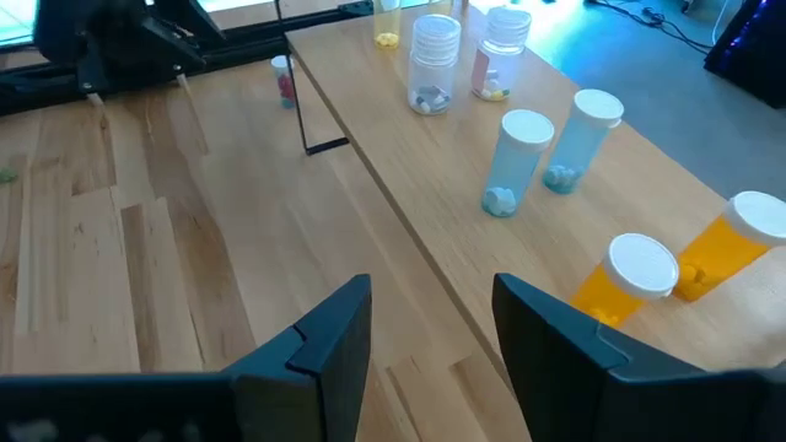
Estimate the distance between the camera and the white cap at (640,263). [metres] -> 0.150 meters.
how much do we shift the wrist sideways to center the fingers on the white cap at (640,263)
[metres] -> 0.081 meters to the right.
